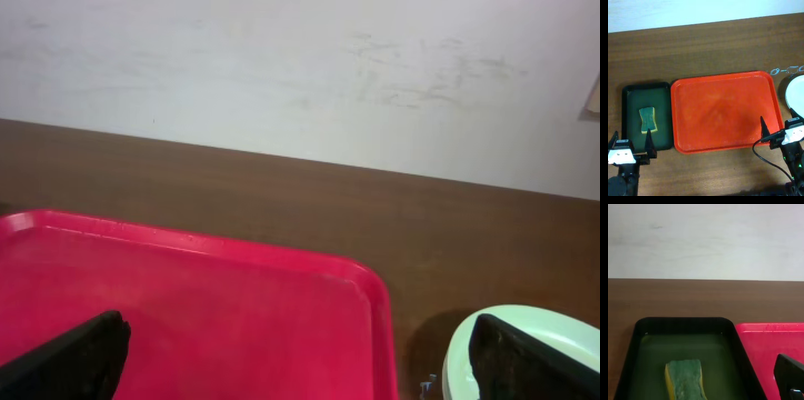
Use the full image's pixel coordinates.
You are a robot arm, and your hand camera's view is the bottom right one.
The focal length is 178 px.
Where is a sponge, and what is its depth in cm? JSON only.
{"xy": [686, 378], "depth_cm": 25.1}
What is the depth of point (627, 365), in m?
0.26
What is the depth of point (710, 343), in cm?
35.2
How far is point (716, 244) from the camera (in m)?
0.58
